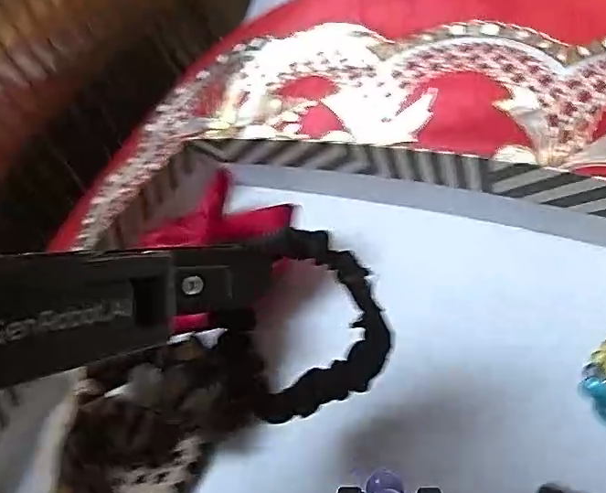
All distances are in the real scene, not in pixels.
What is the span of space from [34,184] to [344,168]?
0.36 metres

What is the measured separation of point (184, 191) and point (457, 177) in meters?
0.16

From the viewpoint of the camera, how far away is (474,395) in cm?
18.7

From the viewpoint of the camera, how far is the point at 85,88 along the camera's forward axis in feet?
1.75

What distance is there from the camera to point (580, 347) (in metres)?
0.18

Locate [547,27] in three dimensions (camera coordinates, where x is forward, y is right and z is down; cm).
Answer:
(28.0, 12.9, -12.9)

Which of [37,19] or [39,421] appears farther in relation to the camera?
[37,19]

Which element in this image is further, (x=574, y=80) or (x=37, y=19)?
(x=37, y=19)

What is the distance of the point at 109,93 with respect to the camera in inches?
21.92

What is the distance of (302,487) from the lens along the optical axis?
189 mm

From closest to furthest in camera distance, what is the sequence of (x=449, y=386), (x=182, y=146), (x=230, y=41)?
(x=449, y=386), (x=182, y=146), (x=230, y=41)

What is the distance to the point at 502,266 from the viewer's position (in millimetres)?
221

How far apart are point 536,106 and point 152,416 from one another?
0.23 m

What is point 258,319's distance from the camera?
0.25 meters

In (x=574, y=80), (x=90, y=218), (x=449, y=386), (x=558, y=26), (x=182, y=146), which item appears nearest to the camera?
(x=449, y=386)

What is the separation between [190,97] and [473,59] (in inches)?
8.87

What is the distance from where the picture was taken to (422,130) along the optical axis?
0.963ft

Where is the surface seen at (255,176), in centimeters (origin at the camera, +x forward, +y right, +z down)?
(31.5, -2.7, -3.9)

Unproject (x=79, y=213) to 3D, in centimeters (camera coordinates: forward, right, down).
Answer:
(40.5, -16.8, -3.0)

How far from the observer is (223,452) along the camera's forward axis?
0.21 meters

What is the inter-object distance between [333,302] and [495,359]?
0.08 metres

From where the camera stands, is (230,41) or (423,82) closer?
(423,82)
